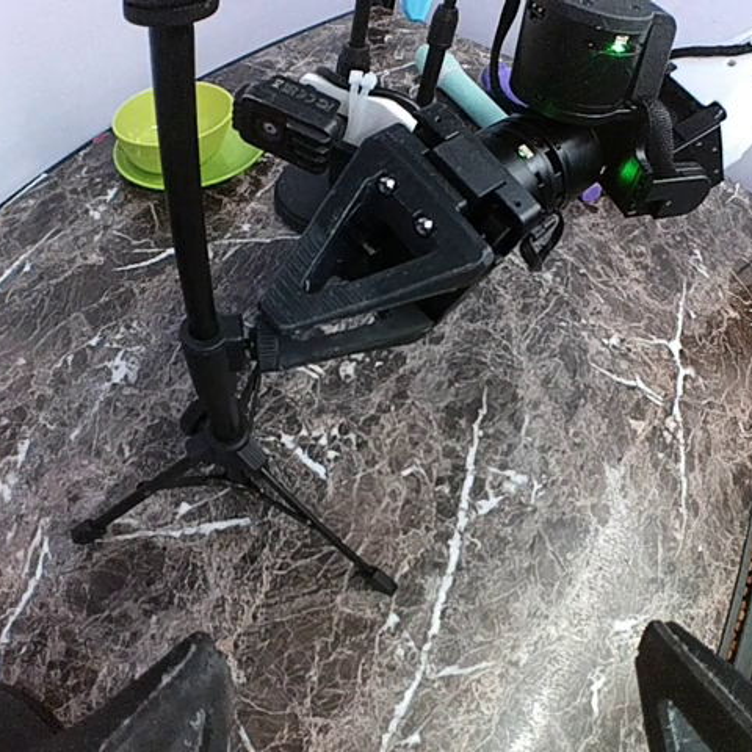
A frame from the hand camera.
To slip past the tripod located at (215,423) without contact, should the gripper travel along the right or left part of the frame? Answer: Right
If the green bowl located at (140,152) gets towed away from the middle of the image, which side goes first, left or right? Answer: Left
